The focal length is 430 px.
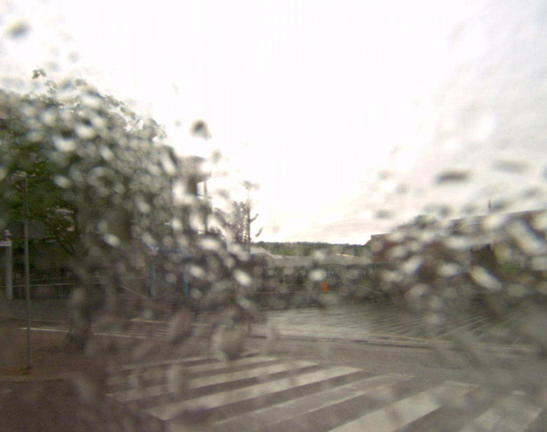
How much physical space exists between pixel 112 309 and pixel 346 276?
138ft

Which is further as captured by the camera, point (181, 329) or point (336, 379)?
point (181, 329)

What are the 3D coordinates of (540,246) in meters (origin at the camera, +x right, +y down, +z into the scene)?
(38.55, 5.42, 73.54)

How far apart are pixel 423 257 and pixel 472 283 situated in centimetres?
887

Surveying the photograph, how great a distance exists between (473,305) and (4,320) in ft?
207

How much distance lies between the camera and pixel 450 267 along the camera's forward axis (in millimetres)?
72035

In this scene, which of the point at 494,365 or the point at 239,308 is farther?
the point at 239,308

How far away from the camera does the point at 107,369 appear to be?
7929mm

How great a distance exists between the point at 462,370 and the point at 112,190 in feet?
30.7

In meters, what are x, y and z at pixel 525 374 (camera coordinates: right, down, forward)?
(5.73, 3.78, 10.86)

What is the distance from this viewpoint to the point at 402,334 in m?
19.5

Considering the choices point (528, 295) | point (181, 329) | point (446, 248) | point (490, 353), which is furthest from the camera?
point (446, 248)

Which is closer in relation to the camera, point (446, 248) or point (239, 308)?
point (239, 308)

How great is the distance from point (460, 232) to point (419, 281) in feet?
56.6

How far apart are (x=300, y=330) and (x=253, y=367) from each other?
9821mm

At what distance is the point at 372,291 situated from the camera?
2147 inches

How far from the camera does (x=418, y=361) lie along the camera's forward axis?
12185mm

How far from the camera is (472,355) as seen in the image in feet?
48.0

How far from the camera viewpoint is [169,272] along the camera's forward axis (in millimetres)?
35879

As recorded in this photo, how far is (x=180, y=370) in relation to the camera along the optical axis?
8.66 meters

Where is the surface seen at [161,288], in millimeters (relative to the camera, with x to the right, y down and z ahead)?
(-10428, 6586, 37963)

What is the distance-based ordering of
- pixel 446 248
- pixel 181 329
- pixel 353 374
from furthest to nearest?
1. pixel 446 248
2. pixel 181 329
3. pixel 353 374

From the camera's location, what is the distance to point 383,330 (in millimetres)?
20585
